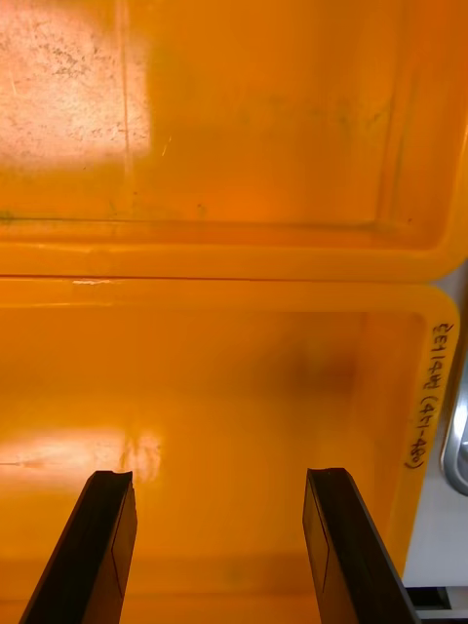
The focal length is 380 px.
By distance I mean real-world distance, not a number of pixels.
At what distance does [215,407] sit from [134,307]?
0.392 feet

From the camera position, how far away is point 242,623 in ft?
1.00

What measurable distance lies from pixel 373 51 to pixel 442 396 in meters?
0.19

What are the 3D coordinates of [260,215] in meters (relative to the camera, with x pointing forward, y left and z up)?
(0.231, -0.022, 0.052)

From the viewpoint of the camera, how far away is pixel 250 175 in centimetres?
22.4

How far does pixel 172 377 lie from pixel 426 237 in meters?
0.17

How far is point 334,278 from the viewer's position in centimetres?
17.6

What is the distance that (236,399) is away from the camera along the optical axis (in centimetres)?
26.6

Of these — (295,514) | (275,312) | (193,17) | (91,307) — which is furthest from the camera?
(295,514)

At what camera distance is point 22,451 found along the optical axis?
0.27 meters

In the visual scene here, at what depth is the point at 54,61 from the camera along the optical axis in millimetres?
203

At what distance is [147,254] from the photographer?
0.17 metres

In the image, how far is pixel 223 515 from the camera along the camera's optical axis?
29.5 cm

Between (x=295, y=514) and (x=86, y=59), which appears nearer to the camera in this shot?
(x=86, y=59)

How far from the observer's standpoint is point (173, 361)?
0.26 metres

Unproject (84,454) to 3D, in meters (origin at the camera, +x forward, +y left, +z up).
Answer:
(0.274, 0.101, -0.109)

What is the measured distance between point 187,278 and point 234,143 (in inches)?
3.71

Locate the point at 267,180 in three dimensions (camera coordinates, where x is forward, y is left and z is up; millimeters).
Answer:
(225, -25, 72)

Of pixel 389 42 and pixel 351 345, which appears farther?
pixel 351 345

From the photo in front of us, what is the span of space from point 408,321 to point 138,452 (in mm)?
200

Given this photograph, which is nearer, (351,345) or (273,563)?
(351,345)

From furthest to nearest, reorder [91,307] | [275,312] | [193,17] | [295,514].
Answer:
[295,514]
[275,312]
[193,17]
[91,307]

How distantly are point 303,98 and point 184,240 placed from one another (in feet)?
0.36
